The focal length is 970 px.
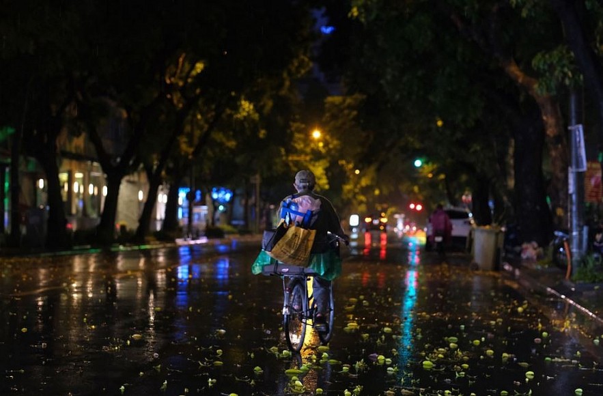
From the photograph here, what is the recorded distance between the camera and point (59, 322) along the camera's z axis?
514 inches

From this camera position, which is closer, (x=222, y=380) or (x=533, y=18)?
(x=222, y=380)

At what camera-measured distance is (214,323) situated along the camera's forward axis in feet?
43.9

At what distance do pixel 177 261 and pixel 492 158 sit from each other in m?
20.7

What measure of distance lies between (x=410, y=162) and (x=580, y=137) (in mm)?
51792

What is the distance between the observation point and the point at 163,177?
177ft

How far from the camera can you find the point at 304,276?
35.1 feet

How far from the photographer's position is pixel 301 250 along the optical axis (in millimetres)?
10492

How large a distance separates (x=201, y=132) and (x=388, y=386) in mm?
43480

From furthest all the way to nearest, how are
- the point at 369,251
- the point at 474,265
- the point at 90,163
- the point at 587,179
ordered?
the point at 90,163 → the point at 369,251 → the point at 474,265 → the point at 587,179

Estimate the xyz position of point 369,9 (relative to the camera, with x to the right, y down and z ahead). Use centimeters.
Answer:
(185, -514, 2641)

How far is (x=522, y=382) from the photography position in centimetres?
939

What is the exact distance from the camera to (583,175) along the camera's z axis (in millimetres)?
22281

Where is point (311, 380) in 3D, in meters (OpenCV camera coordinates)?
(0.09, 1.72, 9.08)

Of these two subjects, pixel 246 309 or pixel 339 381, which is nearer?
pixel 339 381

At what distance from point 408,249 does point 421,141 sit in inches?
291

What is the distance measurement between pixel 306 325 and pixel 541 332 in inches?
150

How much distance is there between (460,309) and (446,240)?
64.1 ft

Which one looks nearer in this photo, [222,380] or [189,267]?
[222,380]

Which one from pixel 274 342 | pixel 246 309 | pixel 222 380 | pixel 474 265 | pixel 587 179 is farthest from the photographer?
pixel 474 265

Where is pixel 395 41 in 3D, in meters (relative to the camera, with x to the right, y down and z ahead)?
(2.93, -4.85, 30.03)

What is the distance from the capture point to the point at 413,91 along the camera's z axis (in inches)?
1253

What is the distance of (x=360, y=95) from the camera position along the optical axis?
50.3 m
